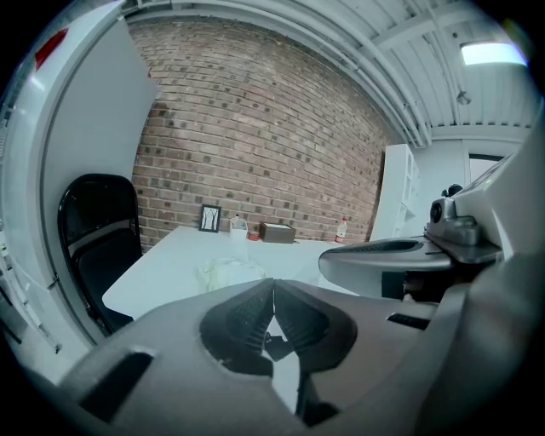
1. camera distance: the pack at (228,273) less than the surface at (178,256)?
yes
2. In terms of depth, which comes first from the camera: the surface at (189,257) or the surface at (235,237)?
the surface at (189,257)
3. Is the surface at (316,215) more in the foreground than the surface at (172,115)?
no
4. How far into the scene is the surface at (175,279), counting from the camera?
0.277m
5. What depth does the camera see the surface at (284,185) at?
0.841m
